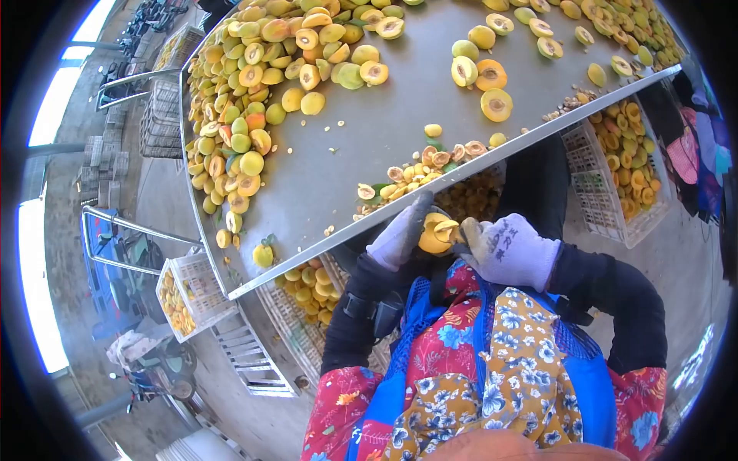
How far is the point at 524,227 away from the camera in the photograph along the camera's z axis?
10.25 inches

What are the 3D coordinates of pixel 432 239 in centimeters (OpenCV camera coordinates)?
(7.8, 1.6, 34.3)

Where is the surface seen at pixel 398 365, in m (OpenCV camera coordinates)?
(0.023, 0.164, 0.248)

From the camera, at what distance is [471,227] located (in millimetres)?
285

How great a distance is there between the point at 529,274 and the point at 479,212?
49.2 centimetres

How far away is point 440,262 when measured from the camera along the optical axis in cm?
59.6

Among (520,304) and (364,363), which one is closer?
(520,304)

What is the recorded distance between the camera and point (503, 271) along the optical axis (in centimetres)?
25.8

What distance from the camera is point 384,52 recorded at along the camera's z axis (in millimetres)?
443

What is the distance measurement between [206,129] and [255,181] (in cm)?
26.1

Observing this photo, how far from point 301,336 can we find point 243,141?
0.736 metres

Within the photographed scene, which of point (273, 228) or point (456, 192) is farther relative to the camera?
point (456, 192)

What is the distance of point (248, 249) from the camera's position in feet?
1.943

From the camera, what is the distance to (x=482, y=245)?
26.6cm

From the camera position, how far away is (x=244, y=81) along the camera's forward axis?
1.452 ft

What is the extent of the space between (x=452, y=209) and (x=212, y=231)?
77.6 cm

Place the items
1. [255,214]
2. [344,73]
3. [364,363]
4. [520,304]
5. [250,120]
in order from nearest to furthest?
1. [520,304]
2. [364,363]
3. [344,73]
4. [250,120]
5. [255,214]

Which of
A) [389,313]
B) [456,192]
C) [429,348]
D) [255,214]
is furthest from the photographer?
[456,192]

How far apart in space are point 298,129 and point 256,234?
0.296 m

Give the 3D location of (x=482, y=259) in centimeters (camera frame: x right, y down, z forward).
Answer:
(12.7, 3.9, 26.9)

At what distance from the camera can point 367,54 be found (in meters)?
0.402

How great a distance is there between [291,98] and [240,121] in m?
0.144
